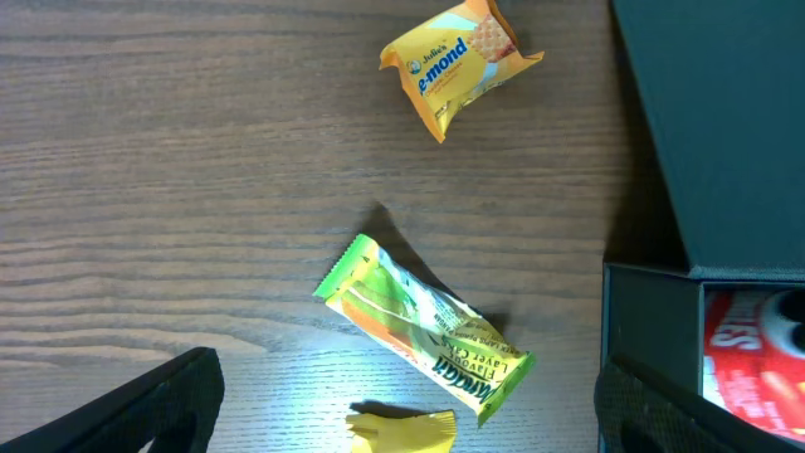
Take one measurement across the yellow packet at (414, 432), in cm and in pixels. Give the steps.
Real size ≈ 6.0 cm
Opposite edges: (352, 432), (455, 432)
Size in pixels = 455 − 352 = 103 px
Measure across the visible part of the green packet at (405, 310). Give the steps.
Real size ≈ 11.8 cm
Opposite edges: (340, 259), (510, 393)
Size in pixels = √((510 − 340)² + (393 − 259)²) = 216 px
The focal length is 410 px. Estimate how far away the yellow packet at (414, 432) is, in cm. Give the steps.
Distance = focal length × real size / size in pixels = 410 × 6.0 / 103 = 23.9 cm
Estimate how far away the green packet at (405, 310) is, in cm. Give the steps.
Distance = focal length × real size / size in pixels = 410 × 11.8 / 216 = 22.4 cm
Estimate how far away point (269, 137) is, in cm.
25.0
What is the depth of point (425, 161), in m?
0.247
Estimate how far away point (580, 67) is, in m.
0.244
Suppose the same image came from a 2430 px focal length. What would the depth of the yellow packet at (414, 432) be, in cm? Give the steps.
Distance = focal length × real size / size in pixels = 2430 × 6.0 / 103 = 141.6 cm
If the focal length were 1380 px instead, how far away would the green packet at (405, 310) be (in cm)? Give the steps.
Distance = focal length × real size / size in pixels = 1380 × 11.8 / 216 = 75.4 cm
